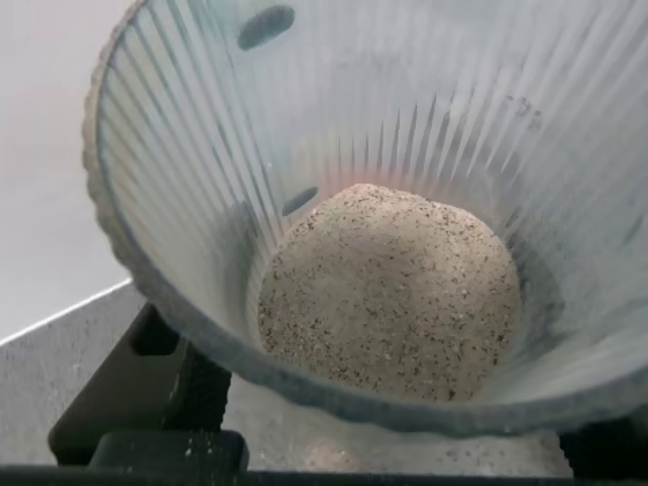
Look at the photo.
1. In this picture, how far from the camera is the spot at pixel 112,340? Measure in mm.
389 millimeters
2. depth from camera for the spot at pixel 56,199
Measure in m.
0.326 meters
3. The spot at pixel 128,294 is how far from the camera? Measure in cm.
41.0 centimeters
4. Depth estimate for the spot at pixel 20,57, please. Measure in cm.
25.1 centimeters
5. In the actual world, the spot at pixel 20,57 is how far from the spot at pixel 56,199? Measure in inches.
4.3 inches
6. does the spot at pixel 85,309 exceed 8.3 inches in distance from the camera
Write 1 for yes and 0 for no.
1
